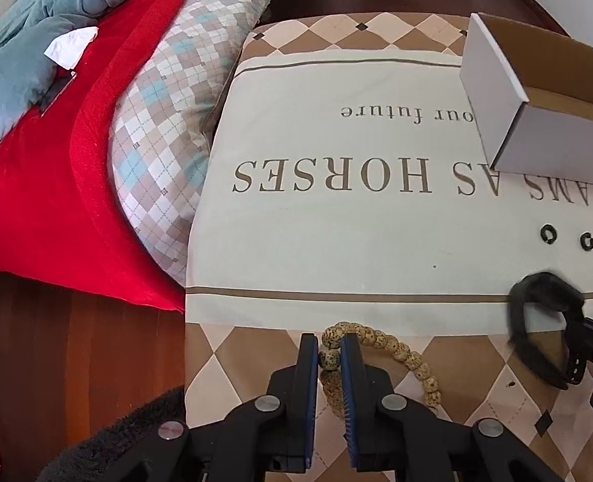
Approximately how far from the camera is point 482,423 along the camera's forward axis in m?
0.057

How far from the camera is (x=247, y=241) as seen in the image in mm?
210

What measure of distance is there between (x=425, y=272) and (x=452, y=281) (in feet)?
0.059

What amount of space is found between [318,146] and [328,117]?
32 millimetres

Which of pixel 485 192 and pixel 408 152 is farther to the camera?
pixel 408 152

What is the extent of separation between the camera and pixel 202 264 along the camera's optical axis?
21.1 cm

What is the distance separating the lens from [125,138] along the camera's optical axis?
0.262 m

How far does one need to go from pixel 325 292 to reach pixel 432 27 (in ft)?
1.058

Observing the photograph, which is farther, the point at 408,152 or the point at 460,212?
the point at 408,152

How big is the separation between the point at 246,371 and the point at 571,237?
9.61 inches

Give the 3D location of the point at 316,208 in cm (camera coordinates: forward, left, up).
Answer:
(21.0, -1.3, 2.2)

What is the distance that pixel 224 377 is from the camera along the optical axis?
0.178 meters

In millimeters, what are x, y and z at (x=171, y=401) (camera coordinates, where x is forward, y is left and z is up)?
(282, 137, -166)

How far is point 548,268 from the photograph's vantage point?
6.28 inches

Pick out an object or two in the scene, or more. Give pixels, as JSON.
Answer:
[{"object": "beaded bracelet", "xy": [394, 355]}, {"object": "bed", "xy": [69, 118]}]

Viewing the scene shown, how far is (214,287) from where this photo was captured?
7.98 inches

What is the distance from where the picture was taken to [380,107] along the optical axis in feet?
0.770

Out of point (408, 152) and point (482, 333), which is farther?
point (408, 152)
